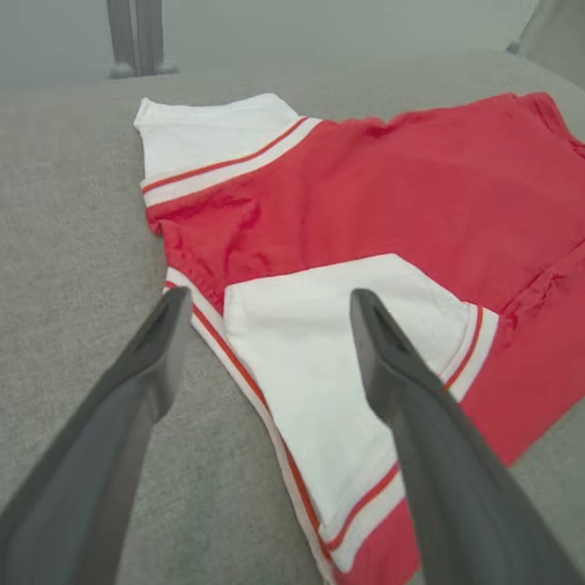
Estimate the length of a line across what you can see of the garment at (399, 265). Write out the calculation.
True size ~ 31.5 cm
Opposite edges: (241, 101), (551, 423)
Apparent size = sqrt((551 - 241)**2 + (423 - 101)**2) = 447 px
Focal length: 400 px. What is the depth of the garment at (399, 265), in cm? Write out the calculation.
Depth = focal length * true size / apparent size = 400 * 31.5 / 447 = 28.2 cm
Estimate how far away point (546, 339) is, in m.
0.234
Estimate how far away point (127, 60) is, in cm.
63.4
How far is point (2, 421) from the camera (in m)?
0.172
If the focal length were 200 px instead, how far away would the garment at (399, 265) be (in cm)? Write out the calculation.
Depth = focal length * true size / apparent size = 200 * 31.5 / 447 = 14.1 cm
